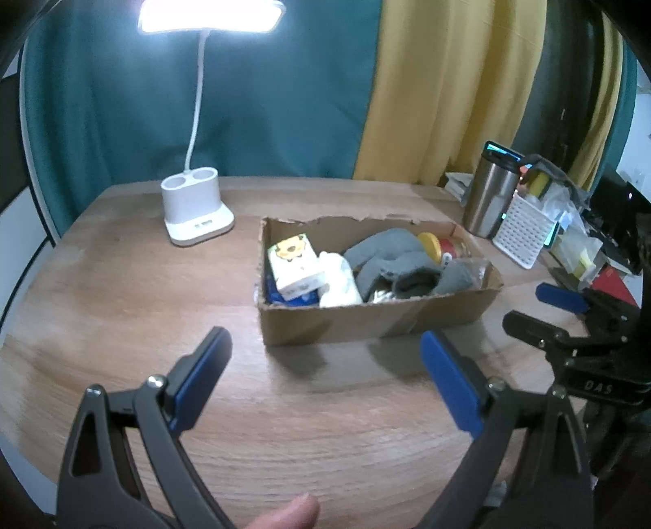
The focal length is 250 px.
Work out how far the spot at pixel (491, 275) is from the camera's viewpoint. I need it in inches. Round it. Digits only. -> 10
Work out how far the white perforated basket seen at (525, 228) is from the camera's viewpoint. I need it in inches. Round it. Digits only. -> 13
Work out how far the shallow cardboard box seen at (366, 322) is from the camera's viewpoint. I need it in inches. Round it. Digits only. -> 8
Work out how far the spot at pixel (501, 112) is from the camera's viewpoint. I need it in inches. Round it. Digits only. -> 17
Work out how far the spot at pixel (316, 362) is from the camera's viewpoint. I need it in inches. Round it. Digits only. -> 9
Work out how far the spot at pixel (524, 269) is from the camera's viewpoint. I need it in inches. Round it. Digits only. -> 14
